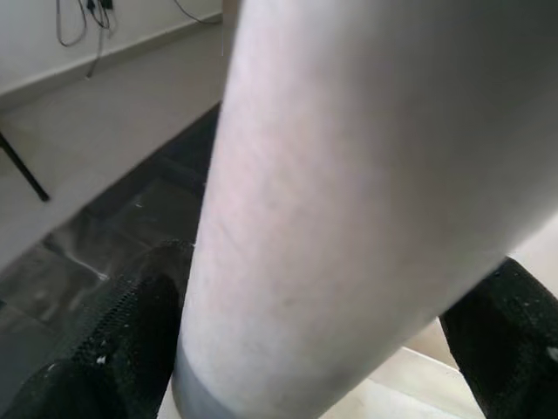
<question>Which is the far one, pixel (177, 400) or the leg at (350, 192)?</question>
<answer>Farther: pixel (177, 400)</answer>
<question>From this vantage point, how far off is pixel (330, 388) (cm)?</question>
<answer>Around 6.2 cm.</answer>
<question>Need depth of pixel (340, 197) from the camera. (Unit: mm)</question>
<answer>Somewhere near 50 mm.</answer>
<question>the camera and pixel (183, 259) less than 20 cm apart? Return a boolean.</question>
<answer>true</answer>
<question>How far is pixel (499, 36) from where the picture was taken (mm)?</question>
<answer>Estimated at 38 mm.</answer>
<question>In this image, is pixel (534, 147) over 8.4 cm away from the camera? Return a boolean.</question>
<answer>false</answer>
